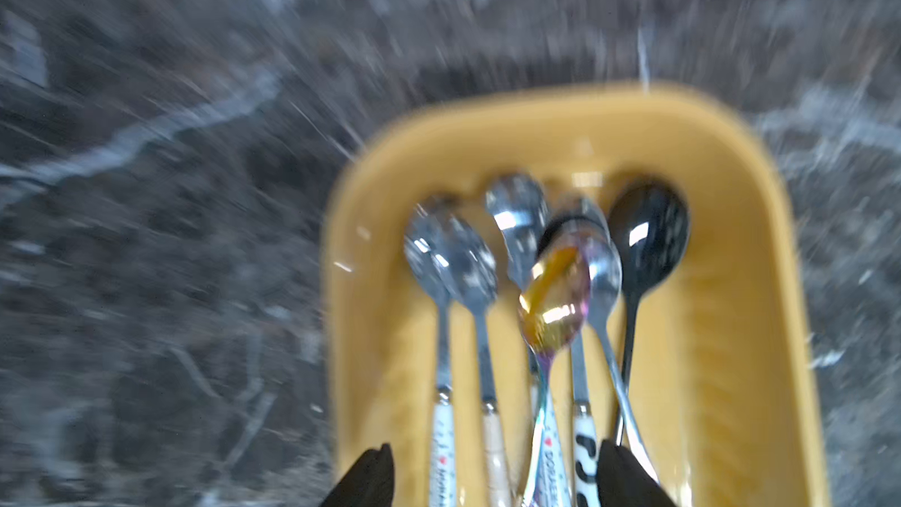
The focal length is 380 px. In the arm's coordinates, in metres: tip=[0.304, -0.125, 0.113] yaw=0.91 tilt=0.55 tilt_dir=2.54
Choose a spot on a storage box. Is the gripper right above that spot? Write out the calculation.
Storage box: pixel (735, 329)
Spot straight below the gripper: (497, 374)
Gap right in the picture ≈ 0.098 m
Gap up in the picture ≈ 0.024 m
Picture right, in the arm's axes = (cos(yaw), sin(yaw)) = (cos(0.91), sin(0.91)) = (0.614, 0.790)
Picture up, in the arm's axes = (-sin(yaw), cos(yaw)) = (-0.790, 0.614)
Move = gap right × picture right + gap up × picture up = 0.098 × (0.614, 0.790) + 0.024 × (-0.790, 0.614) = (0.041, 0.092) m
Goal = tip + move = (0.304, -0.125) + (0.041, 0.092) = (0.345, -0.033) m
Distance to move = √(0.041² + 0.092²) = 0.101 m
Lined up (within 0.02 m)? 0.101 ≥ 0.02, so no
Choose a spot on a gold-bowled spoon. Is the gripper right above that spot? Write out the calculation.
Gold-bowled spoon: pixel (555, 295)
Spot straight below the gripper: (497, 374)
Gap right in the picture ≈ 0.026 m
Gap up in the picture ≈ 0.037 m
Picture right, in the arm's axes = (cos(yaw), sin(yaw)) = (cos(0.91), sin(0.91)) = (0.614, 0.790)
Picture up, in the arm's axes = (-sin(yaw), cos(yaw)) = (-0.790, 0.614)
Move = gap right × picture right + gap up × picture up = 0.026 × (0.614, 0.790) + 0.037 × (-0.790, 0.614) = (-0.013, 0.043) m
Goal = tip + move = (0.304, -0.125) + (-0.013, 0.043) = (0.291, -0.082) m
Distance to move = √((-0.013)² + 0.043²) = 0.045 m
Lined up (within 0.02 m)? 0.045 ≥ 0.02, so no
